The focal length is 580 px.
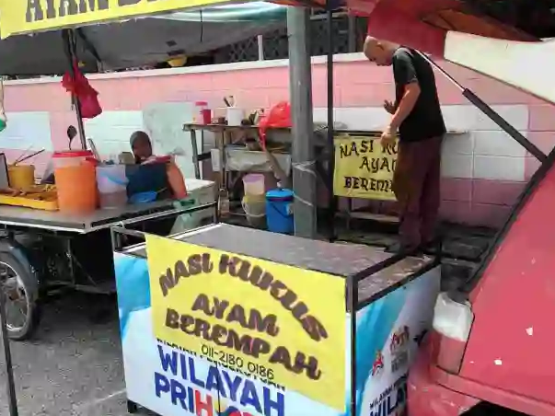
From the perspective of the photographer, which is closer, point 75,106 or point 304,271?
point 304,271

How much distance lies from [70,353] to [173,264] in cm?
181

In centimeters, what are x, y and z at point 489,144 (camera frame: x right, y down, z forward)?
(194, -58, 535)

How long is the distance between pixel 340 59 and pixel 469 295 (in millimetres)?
4381

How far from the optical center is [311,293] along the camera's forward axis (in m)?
2.26

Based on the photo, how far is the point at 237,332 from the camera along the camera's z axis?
2.57 meters

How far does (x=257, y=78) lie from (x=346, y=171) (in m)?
1.97

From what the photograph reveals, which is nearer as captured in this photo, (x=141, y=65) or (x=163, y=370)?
(x=163, y=370)

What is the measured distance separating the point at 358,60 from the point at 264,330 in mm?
4160

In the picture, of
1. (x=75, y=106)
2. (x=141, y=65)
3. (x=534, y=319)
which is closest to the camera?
(x=534, y=319)

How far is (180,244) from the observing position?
270 centimetres

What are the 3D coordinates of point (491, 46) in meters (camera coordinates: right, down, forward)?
(0.70, -0.53, 1.92)

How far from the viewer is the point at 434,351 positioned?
2234 mm

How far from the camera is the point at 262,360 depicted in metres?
2.50

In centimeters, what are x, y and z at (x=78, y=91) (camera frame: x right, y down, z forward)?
(-188, -110, 550)

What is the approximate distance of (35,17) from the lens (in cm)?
258

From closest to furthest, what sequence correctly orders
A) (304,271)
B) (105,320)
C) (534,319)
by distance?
1. (534,319)
2. (304,271)
3. (105,320)

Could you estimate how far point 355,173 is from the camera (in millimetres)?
5558

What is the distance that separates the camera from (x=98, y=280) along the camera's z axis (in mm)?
4260

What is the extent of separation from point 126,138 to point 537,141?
579cm

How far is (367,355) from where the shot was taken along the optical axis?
7.51 feet

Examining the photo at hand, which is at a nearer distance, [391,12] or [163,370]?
[391,12]

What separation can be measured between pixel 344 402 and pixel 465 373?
0.47 m
